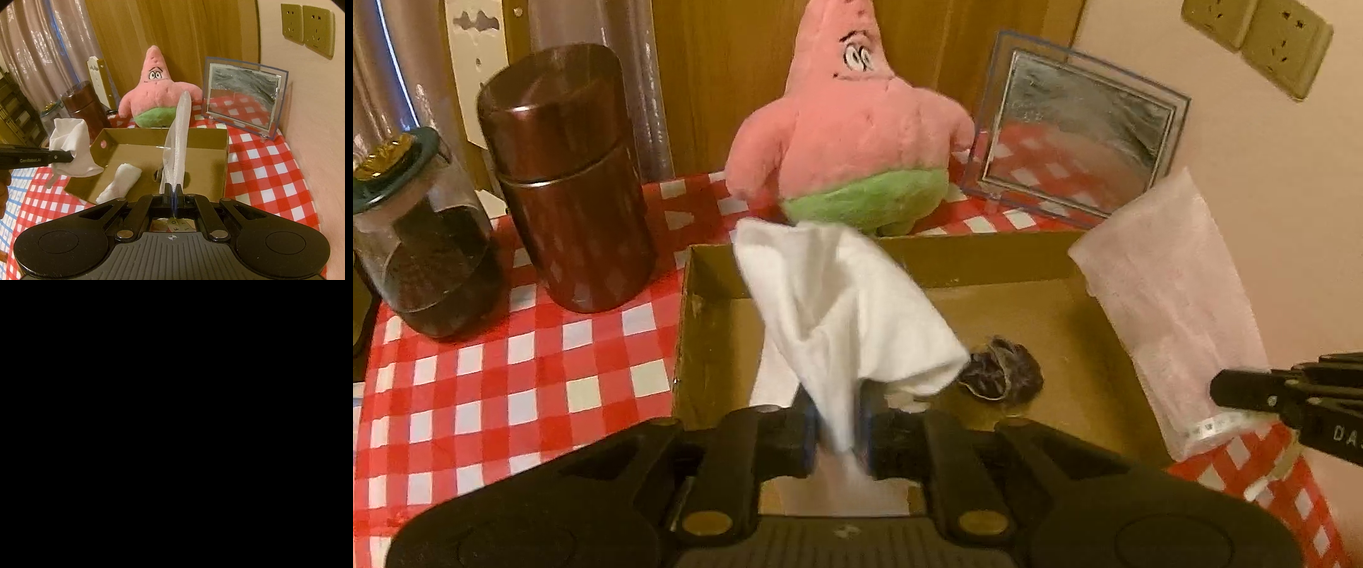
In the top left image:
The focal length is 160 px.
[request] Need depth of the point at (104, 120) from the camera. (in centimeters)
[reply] 50cm
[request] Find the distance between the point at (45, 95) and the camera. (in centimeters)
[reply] 139cm
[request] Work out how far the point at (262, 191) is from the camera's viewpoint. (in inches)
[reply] 11in
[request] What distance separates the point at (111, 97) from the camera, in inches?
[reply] 39in
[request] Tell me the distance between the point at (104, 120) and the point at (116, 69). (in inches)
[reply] 7in
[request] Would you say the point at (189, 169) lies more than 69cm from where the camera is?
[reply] no
